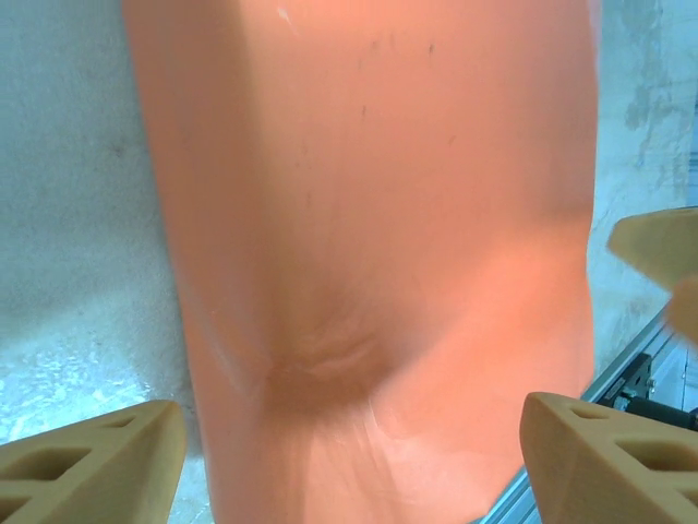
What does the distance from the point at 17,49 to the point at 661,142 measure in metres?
0.532

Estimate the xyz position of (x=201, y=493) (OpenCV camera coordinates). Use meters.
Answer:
(-0.053, 0.087, 0.156)

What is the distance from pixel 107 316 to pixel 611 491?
13.0 centimetres

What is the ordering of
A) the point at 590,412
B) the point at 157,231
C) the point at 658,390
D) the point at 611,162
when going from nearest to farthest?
the point at 590,412 < the point at 157,231 < the point at 611,162 < the point at 658,390

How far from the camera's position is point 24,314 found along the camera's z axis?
11.4 cm

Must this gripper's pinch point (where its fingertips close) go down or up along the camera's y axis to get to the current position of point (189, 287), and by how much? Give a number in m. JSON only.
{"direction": "up", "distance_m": 0.026}

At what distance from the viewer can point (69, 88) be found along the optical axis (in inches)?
4.48

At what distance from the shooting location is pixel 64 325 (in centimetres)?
12.1

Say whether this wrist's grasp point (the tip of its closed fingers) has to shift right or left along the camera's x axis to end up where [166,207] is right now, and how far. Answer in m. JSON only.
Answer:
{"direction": "left", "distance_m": 0.055}

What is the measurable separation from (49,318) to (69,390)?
0.023 metres

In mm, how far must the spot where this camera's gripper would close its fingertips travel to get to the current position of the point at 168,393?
78

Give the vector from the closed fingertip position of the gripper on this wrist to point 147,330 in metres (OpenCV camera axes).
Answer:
(-0.064, -0.012, 0.042)

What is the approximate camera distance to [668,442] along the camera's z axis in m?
0.070

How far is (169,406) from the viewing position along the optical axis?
0.088m

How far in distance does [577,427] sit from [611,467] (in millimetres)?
11

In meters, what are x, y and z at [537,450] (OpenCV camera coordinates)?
(0.040, 0.039, 0.087)

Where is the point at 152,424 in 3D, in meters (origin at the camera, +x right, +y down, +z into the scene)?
(-0.037, 0.032, 0.081)

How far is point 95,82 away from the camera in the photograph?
0.385ft

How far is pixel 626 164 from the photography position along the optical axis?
38.2 cm

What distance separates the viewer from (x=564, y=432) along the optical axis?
0.248 feet

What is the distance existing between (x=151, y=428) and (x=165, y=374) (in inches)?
2.55

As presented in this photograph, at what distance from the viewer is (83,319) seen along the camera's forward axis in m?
0.124

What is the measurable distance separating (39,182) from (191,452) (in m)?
0.101

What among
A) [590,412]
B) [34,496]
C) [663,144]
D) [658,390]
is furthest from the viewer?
[658,390]

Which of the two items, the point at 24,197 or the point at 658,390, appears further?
the point at 658,390

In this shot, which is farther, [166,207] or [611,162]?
[611,162]

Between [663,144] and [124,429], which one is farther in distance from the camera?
[663,144]
